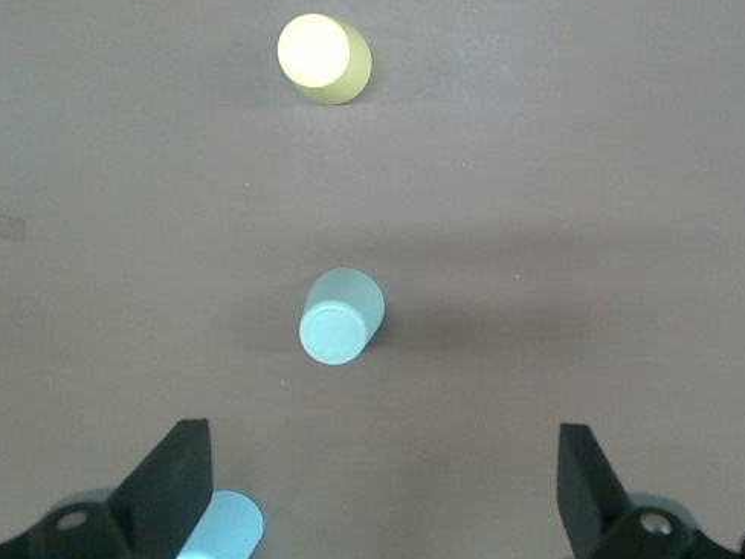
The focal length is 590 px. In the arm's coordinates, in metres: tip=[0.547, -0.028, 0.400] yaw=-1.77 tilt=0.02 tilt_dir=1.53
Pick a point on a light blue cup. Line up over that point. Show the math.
Light blue cup: at (345, 303)
Where the gripper would land: (423, 234)
Error right in the image ≈ -0.063 m
Error up in the image ≈ -0.045 m
Image right, in the arm's axes = (cos(yaw), sin(yaw)) = (cos(-1.77), sin(-1.77)) = (-0.198, -0.980)
Image up, in the arm's axes = (-sin(yaw), cos(yaw)) = (0.980, -0.198)
Move = error right × image right + error up × image up = -0.063 × (-0.198, -0.980) + (-0.045) × (0.980, -0.198) = (-0.032, 0.071) m
Target = tip + move = (0.547, -0.028) + (-0.032, 0.071) = (0.515, 0.043) m
Distance to move = √((-0.032)² + 0.071²) = 0.078 m
Lined up before moving (within 0.02 m)? 0.078 ≥ 0.02, so no
